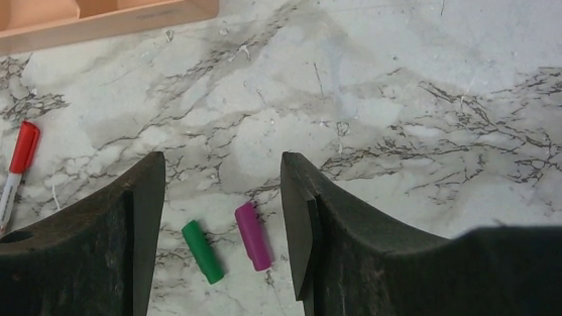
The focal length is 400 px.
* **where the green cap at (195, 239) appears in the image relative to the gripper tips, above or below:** Below.
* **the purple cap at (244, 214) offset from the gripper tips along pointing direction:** 2.8 centimetres.
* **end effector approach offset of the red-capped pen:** 10.8 centimetres.
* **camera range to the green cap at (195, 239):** 26.0 centimetres.
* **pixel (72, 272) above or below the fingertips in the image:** Below.
